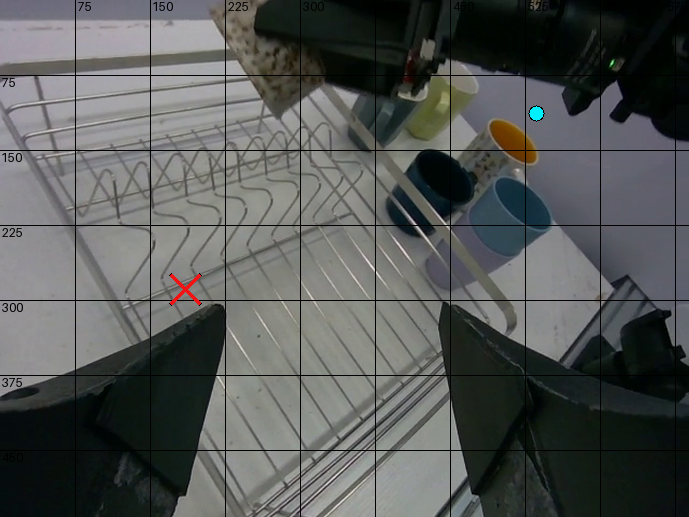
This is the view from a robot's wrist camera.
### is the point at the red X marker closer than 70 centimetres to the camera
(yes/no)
Yes

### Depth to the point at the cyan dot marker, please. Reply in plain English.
76.3 centimetres from the camera.

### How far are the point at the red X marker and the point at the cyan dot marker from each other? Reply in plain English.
Close to 68.3 centimetres.

